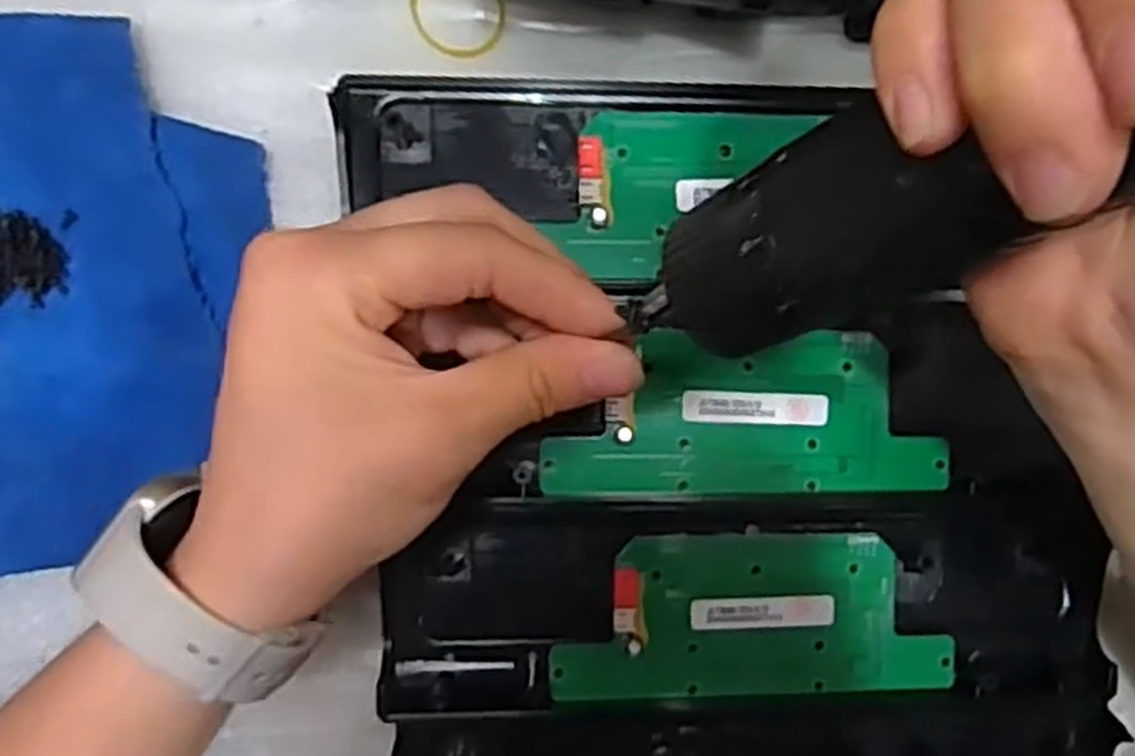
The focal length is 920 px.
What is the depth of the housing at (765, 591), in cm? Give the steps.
Opposite edges: (382, 609), (1098, 600)
Actual size ≈ 24.3 cm
Apparent size = √((1098 - 382)² + (609 - 600)²) = 716 px
Distance from the camera = focal length × actual size / apparent size = 920 × 24.3 / 716 = 31.2 cm
